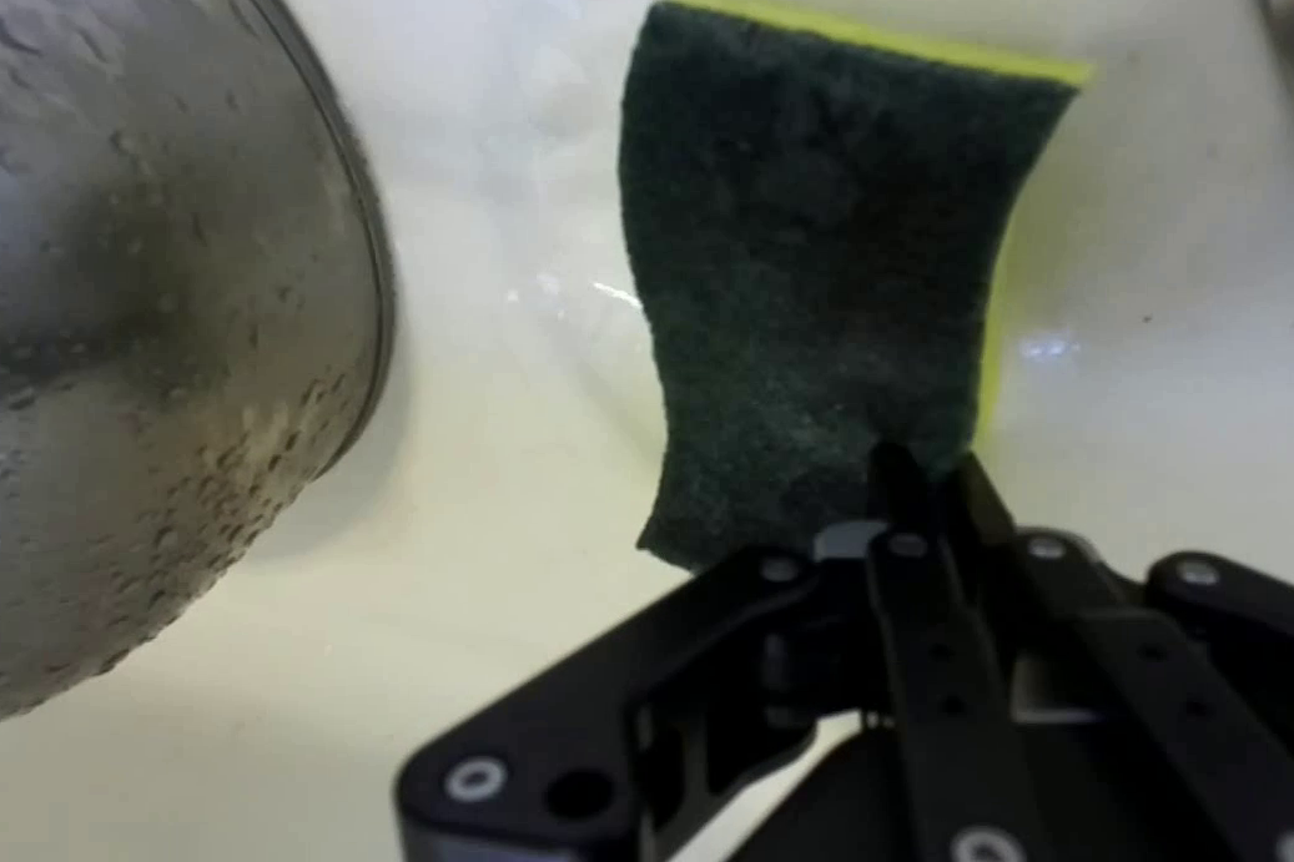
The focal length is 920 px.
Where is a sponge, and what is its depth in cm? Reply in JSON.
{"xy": [832, 142], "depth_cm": 13.9}
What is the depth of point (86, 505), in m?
0.149
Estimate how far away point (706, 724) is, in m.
0.107
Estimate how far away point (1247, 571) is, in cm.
12.1
